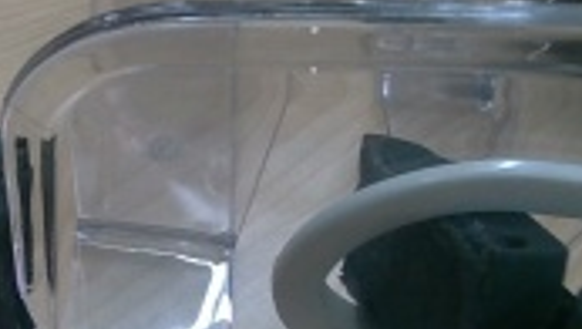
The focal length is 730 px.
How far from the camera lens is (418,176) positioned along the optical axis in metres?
0.091

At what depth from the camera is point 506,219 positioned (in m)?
0.090

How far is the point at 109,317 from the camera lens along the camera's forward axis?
0.651 ft

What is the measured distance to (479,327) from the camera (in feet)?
0.275

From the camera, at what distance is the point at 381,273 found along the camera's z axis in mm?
104

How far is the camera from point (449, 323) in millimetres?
87

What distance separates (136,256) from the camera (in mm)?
213

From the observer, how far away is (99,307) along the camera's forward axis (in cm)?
19.9
